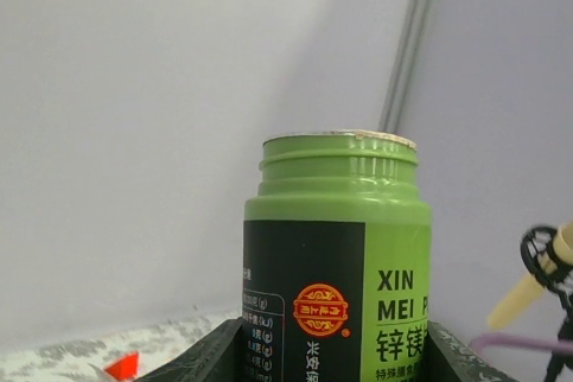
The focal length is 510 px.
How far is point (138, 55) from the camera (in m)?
0.607
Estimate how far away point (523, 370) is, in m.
0.847
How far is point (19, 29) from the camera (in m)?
0.515
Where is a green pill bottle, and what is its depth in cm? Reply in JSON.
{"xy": [338, 215], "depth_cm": 11.1}
